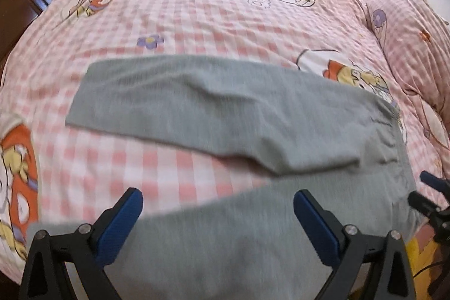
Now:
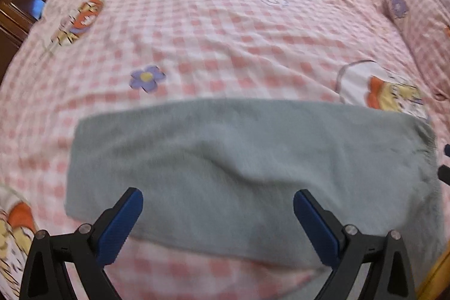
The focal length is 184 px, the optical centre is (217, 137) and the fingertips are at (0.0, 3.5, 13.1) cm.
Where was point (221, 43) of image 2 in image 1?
[208, 25]
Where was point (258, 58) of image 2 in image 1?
[234, 36]
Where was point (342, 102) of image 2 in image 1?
[298, 70]
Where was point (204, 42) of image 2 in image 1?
[195, 23]
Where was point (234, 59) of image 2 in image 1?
[216, 34]
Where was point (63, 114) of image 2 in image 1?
[78, 59]
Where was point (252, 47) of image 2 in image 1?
[231, 29]
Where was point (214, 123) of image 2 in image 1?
[194, 68]
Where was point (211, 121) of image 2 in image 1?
[193, 66]
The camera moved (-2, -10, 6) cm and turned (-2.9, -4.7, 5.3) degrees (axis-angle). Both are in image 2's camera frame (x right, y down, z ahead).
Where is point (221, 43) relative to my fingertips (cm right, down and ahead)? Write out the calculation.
In image 1: (208, 25)
Lens distortion: too large to triangulate
Estimated depth ~ 25.5 cm
Right of the camera ~ 0.6 cm
Down from the camera ~ -14.4 cm
From the fingertips = (right, down, depth) - fingertips = (0.6, -14.4, 25.5) - (0.0, 3.5, 13.1) = (0.6, -17.9, 12.4) cm
Between the fingers? no
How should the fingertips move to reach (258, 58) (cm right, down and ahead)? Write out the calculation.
In image 1: (234, 36)
Lens distortion: too large to triangulate
Estimated depth ~ 24.2 cm
Right of the camera ~ 5.8 cm
Down from the camera ~ -11.4 cm
From the fingertips = (right, down, depth) - fingertips = (5.8, -11.4, 24.2) - (0.0, 3.5, 13.1) = (5.8, -14.9, 11.1) cm
Between the fingers? no
